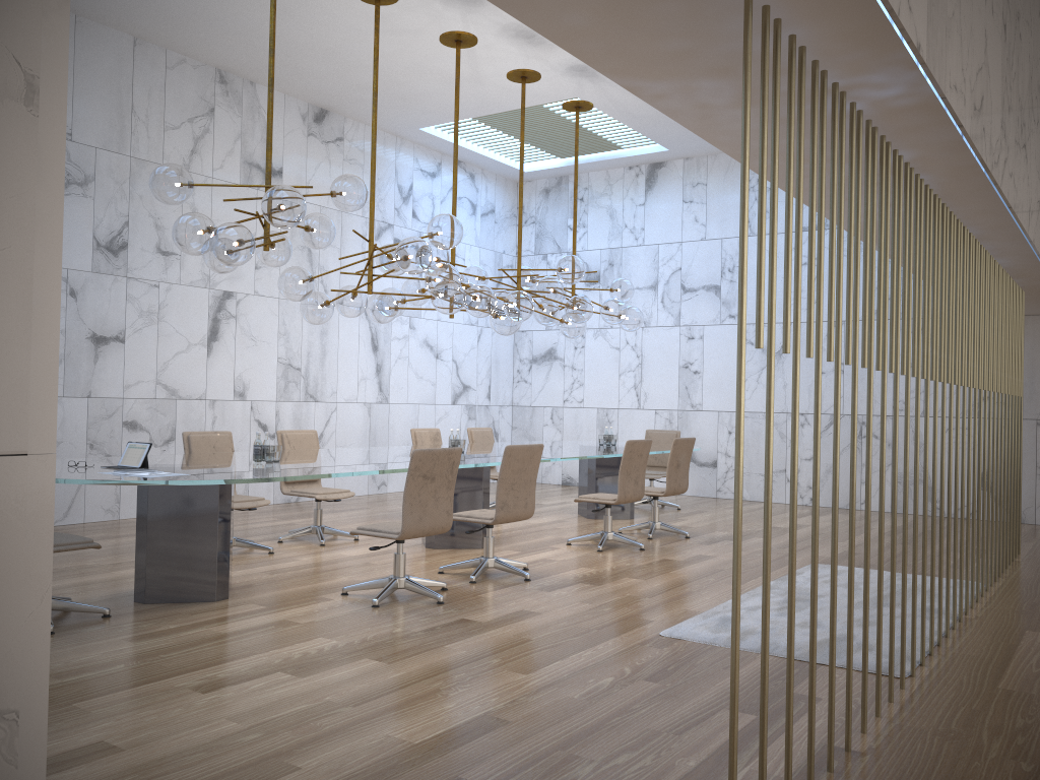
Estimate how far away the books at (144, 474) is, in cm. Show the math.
Edges: (117, 475), (177, 473)
Physical span ~ 35.0 cm
Apparent span = sqrt((177 - 117)**2 + (475 - 473)**2) = 60 px
Focal length ~ 900 px
Depth = focal length * physical span / apparent span = 900 * 35.0 / 60 = 525.0 cm
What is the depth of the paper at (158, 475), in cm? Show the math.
Edges: (123, 473), (186, 473)
Physical span ~ 35.5 cm
Apparent span = 186 - 123 = 63 px
Depth = focal length * physical span / apparent span = 900 * 35.5 / 63 = 507.1 cm
